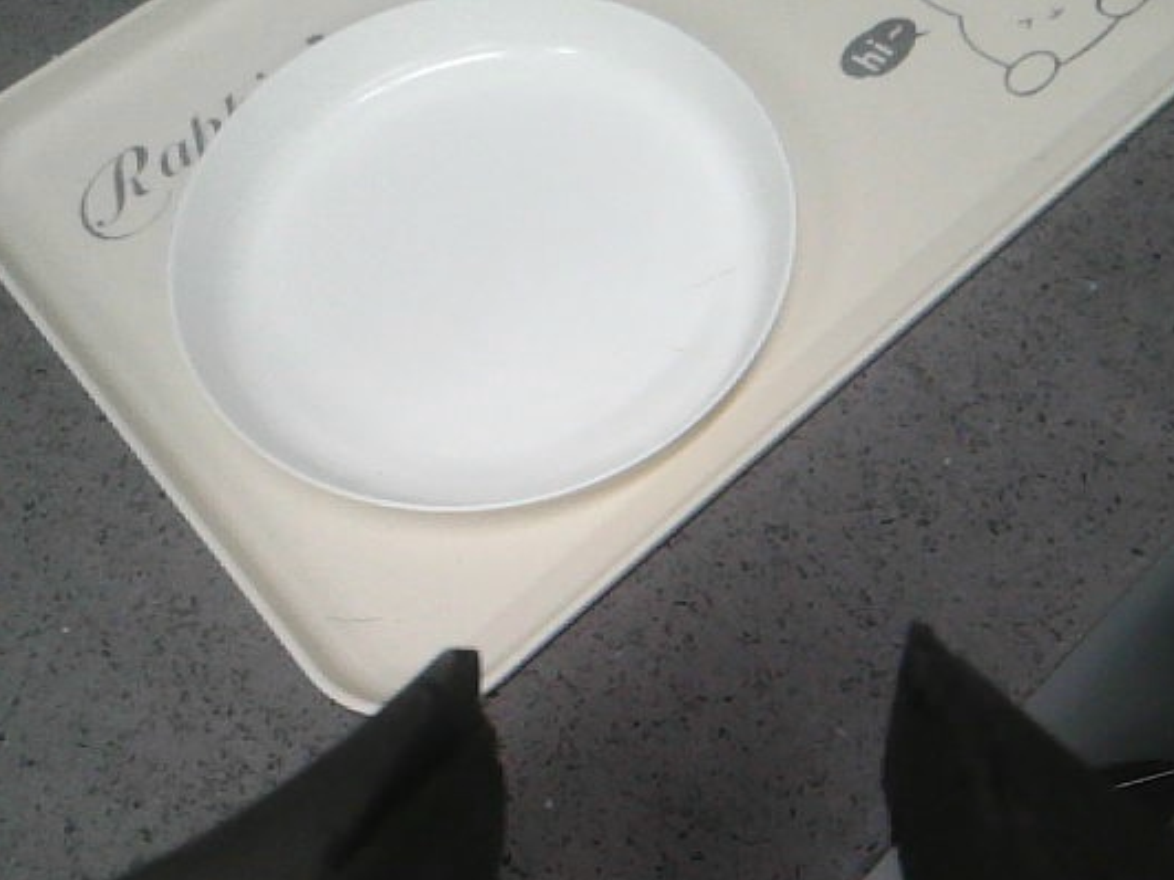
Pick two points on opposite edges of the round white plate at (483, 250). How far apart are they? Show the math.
Actual size ≈ 18.4 cm
Edges: (171, 254), (792, 254)
Size in the image = 792 − 171 = 621 px
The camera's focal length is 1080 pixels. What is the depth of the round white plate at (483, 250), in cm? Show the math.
Distance from the camera = focal length × actual size / size in the image = 1080 × 18.4 / 621 = 32.0 cm
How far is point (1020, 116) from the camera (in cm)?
35.0
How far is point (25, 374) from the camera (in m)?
0.33
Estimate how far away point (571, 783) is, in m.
0.27
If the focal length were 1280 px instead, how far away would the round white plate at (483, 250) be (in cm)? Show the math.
Distance from the camera = focal length × actual size / size in the image = 1280 × 18.4 / 621 = 37.9 cm
